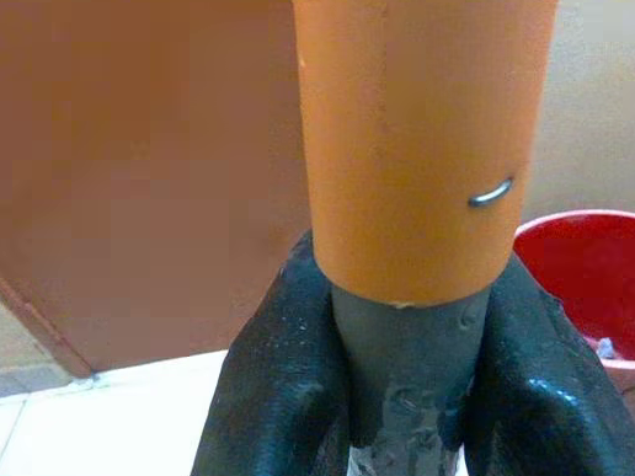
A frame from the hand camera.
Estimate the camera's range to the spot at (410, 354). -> ~2.4 inches
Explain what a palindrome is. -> A palindrome is a word or phrase that reads the same forwards and backwards.
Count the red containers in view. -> One
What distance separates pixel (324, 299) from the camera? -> ~2.7 inches
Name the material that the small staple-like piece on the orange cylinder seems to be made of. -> Metal
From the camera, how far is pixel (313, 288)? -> ~2.7 inches
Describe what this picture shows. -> An orange cylinder with a dark gray lower part sits between two shiny black gripper fingers, with a brown panel, a pale floor and a red container behind it.
